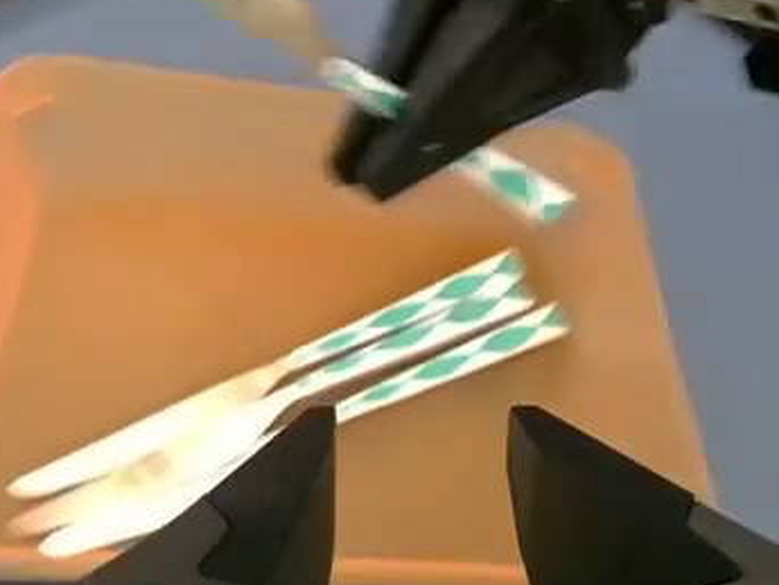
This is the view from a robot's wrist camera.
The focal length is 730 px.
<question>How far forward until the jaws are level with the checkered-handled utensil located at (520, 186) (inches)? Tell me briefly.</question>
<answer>Roughly 4.4 inches.</answer>
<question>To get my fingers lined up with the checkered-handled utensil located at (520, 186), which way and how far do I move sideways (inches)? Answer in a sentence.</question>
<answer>I'd say 1.5 inches right.</answer>
